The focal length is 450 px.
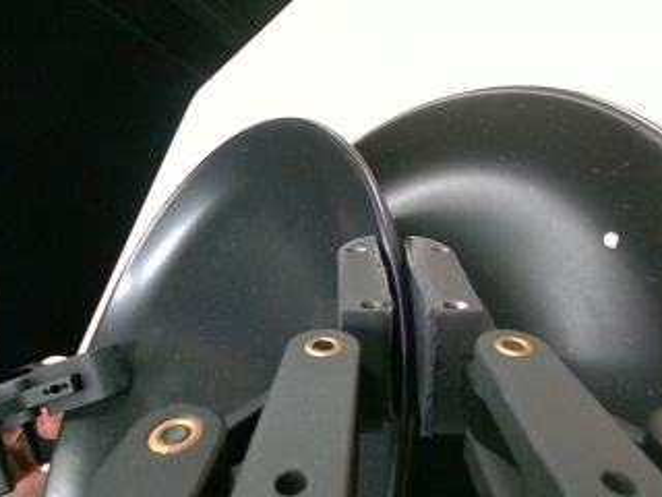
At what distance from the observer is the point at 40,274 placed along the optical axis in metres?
1.099

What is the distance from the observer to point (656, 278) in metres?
0.108

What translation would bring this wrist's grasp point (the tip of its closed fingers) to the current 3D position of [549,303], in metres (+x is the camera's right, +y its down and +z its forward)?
(0.053, 0.008, 0.023)

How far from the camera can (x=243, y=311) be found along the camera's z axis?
8.03 inches

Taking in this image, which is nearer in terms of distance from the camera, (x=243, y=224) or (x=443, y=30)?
(x=243, y=224)

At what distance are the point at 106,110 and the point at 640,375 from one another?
133.5 cm

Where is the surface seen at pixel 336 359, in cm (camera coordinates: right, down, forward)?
(0.1, 1.7, 6.7)

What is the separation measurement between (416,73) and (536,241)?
0.157 meters

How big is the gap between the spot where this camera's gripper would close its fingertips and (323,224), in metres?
0.067

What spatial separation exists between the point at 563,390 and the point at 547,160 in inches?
3.98

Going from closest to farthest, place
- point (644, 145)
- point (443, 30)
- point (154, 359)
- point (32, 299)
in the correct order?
point (644, 145), point (154, 359), point (443, 30), point (32, 299)

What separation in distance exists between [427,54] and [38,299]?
114.8 cm

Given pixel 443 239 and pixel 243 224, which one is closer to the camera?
pixel 443 239

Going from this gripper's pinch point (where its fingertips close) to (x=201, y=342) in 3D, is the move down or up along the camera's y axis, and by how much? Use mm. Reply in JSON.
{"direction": "down", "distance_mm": 36}

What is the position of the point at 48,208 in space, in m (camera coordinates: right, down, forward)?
(-0.679, -0.098, 1.113)

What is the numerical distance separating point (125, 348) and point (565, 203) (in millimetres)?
215

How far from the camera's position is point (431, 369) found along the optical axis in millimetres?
78

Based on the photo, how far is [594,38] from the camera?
17.6 centimetres

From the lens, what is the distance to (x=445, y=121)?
17.1 centimetres

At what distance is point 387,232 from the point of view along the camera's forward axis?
0.105 metres

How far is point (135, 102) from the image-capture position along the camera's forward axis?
1.254 m

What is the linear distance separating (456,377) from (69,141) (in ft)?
4.233

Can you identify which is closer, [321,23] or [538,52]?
[538,52]

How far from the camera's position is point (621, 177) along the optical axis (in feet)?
0.377

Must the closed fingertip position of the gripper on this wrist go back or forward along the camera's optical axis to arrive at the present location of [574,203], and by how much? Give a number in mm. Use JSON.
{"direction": "forward", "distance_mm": 21}

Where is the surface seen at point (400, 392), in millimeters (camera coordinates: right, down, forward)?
(14, 28, 86)

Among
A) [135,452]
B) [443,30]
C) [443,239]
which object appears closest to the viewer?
[135,452]
